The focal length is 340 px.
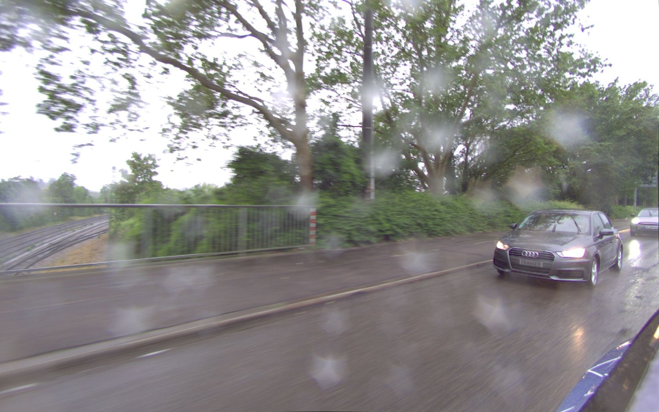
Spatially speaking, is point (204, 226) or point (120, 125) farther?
point (120, 125)

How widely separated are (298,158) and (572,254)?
315 inches

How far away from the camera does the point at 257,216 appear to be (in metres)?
8.65

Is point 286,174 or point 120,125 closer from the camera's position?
point 286,174

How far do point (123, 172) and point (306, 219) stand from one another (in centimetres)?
5038

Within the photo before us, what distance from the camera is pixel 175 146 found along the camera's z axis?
15816 millimetres

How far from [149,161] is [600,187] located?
58.6 meters

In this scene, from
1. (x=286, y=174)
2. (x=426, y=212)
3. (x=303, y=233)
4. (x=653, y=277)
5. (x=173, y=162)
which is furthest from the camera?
(x=173, y=162)

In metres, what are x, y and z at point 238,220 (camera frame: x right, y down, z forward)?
(-2.18, 0.45, 8.57)

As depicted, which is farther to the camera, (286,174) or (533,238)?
(286,174)

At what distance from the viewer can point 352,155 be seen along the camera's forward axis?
38.6ft

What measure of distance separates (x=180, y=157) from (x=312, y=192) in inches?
283

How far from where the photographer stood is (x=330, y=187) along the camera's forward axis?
438 inches

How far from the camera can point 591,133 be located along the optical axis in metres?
33.5

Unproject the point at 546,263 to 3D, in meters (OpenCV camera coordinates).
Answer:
(4.04, 1.08, 6.20)

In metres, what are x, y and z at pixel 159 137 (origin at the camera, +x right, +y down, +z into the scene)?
(-7.27, -2.70, 14.94)

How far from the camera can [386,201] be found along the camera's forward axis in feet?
40.9

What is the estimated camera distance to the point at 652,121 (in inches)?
1201

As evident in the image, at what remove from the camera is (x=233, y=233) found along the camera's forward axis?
8982 mm

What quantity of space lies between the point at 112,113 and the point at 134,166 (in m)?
43.5

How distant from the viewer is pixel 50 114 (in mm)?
11991

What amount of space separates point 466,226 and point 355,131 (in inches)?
263

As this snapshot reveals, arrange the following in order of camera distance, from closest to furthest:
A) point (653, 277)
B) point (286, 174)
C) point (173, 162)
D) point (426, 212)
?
point (653, 277), point (286, 174), point (426, 212), point (173, 162)
